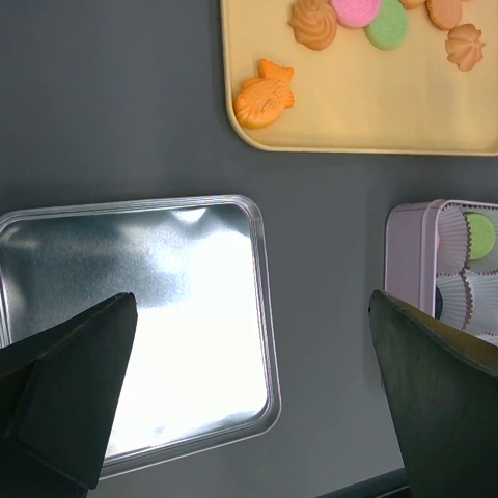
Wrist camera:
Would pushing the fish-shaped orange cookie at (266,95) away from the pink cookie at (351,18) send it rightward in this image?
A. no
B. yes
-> A
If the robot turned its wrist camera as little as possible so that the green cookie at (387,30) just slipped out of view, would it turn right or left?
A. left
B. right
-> A
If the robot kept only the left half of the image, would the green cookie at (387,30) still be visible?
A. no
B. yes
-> A
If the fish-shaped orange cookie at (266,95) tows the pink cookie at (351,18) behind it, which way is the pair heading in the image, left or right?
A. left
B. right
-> A
